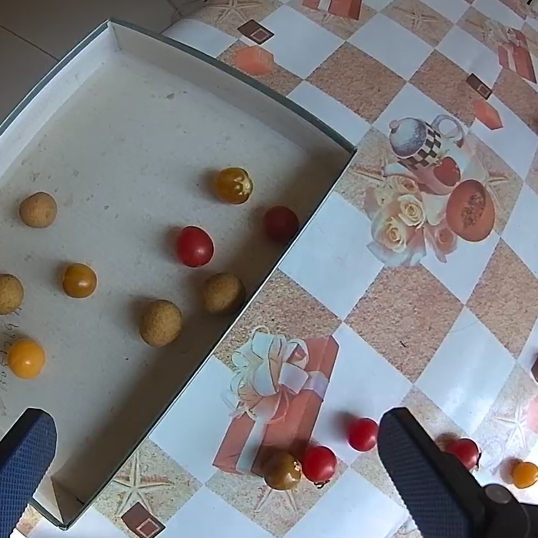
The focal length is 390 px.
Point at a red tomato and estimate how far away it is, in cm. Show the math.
Position in the image: (195, 247)
Endpoints: (194, 226), (194, 267)
Span in the image = 267 − 226 = 41 px
True span ≈ 2.4 cm
Distance = focal length × true span ÷ span in the image = 390 × 2.4 ÷ 41 = 22.8 cm
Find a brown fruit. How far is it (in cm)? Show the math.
Position in the image: (160, 325)
Endpoints: (160, 299), (160, 346)
Span in the image = 346 − 299 = 47 px
True span ≈ 2.6 cm
Distance = focal length × true span ÷ span in the image = 390 × 2.6 ÷ 47 = 21.6 cm
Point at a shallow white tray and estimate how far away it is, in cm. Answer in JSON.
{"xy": [129, 131], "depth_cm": 24.9}
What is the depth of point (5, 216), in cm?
24.7
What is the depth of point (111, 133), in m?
0.250
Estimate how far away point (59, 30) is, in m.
0.961
